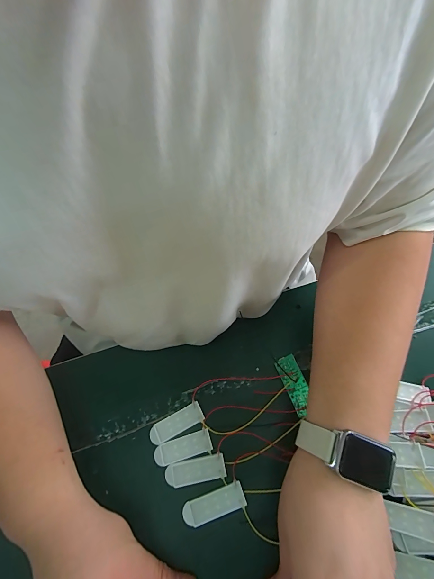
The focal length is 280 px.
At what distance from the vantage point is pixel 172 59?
0.115 meters

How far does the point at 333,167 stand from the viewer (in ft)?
0.498

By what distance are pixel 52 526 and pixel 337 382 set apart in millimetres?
243

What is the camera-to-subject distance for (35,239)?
17.0cm

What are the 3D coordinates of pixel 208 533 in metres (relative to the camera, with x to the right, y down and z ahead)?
(-0.008, 0.219, 0.251)

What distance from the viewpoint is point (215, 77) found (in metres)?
0.118

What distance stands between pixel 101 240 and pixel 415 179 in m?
0.223

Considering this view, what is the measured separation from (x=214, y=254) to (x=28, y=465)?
0.781 ft

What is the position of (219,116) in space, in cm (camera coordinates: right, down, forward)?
(0.1, -7.9, 12.7)

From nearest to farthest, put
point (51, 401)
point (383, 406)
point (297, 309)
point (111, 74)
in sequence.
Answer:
point (111, 74) → point (383, 406) → point (51, 401) → point (297, 309)

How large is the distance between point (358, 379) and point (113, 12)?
254mm

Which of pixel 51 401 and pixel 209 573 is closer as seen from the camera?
pixel 209 573

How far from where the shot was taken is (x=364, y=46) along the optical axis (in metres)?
0.116

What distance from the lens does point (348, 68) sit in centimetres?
12.0

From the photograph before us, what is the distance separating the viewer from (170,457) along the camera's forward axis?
276mm

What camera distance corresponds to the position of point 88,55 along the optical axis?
4.43 inches

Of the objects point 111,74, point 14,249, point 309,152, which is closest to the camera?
point 111,74

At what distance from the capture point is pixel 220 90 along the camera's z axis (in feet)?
0.397

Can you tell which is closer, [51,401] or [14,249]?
[14,249]

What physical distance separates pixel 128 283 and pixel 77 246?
0.052 meters

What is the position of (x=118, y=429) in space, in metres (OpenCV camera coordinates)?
(-0.105, 0.148, 0.295)

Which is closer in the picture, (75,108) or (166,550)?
(75,108)

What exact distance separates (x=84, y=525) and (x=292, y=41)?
33.2 cm
